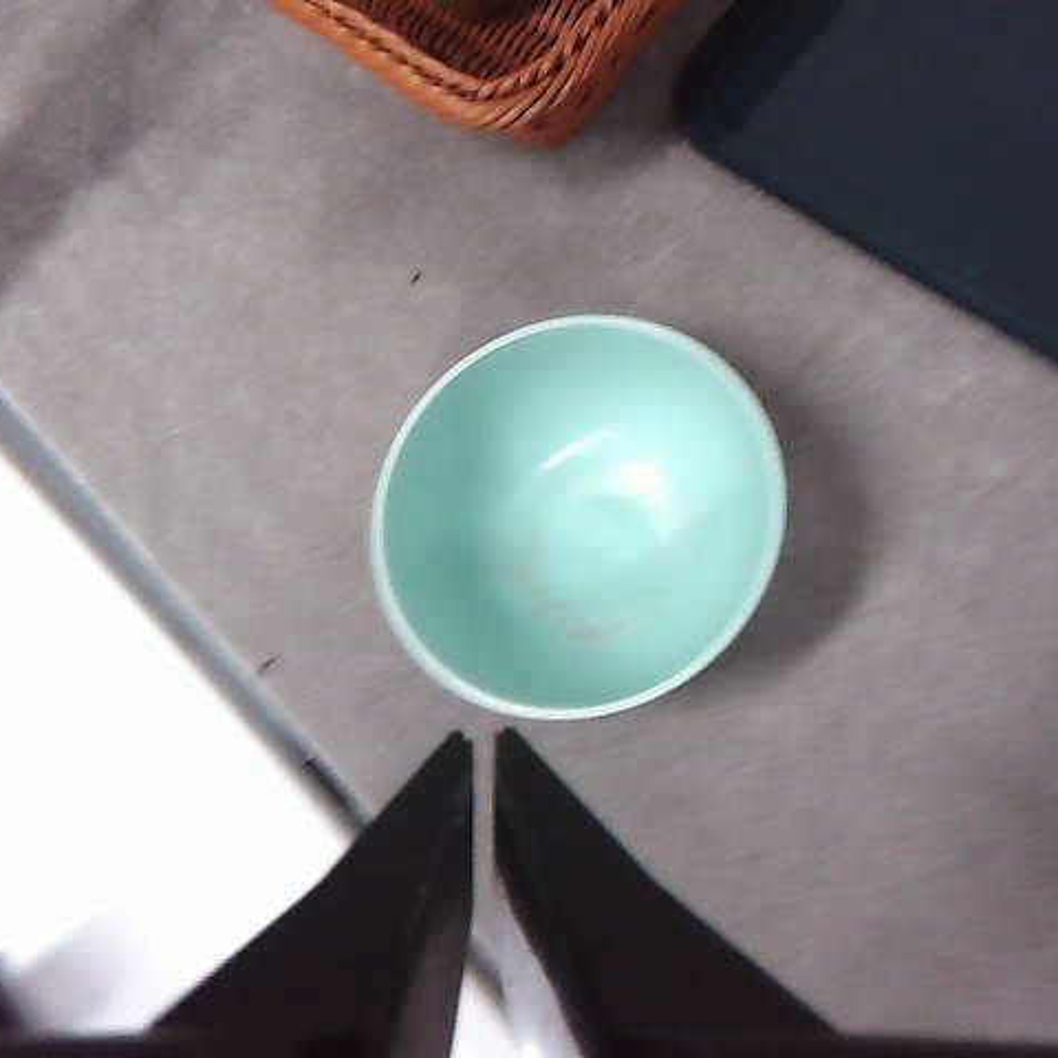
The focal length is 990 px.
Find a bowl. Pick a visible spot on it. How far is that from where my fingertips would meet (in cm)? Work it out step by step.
Where the fingertips would meet: at (486, 764), depth ≈ 12.3 cm
Bowl: at (578, 512), depth ≈ 33.9 cm
Ahead = object depth − fingertip depth = 33.9 − 12.3 = 21.6 cm
Right of the fingertips ≈ 3.3 cm
Down from the fingertips ≈ -3.4 cm
Straight-line distance = √(ahead² + right² + down²) = √(21.6² + 3.3² + (-3.4)²) = 22.1 cm
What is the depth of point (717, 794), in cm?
30.5
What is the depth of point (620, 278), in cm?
36.1
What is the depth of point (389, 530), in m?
0.304
